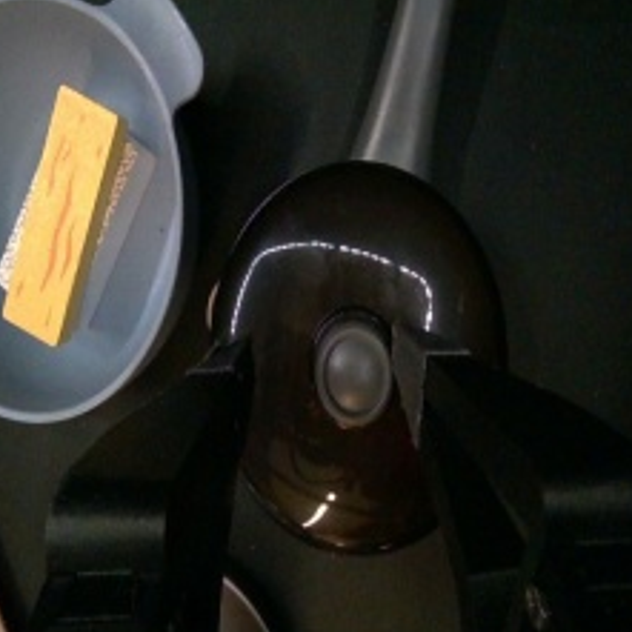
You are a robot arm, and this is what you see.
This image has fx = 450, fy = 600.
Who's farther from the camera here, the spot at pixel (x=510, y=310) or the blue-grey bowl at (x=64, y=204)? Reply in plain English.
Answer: Comparing the spot at pixel (x=510, y=310) with the blue-grey bowl at (x=64, y=204), the object at greater depth is the spot at pixel (x=510, y=310).
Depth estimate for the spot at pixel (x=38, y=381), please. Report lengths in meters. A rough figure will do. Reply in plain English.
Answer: In camera coordinates, the spot at pixel (x=38, y=381) has a depth of 0.18 meters.
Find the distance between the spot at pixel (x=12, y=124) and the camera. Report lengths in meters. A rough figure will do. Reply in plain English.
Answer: The spot at pixel (x=12, y=124) sits 0.20 meters from the camera.
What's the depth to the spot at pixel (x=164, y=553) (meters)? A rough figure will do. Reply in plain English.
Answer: In camera coordinates, the spot at pixel (x=164, y=553) has a depth of 0.07 meters.
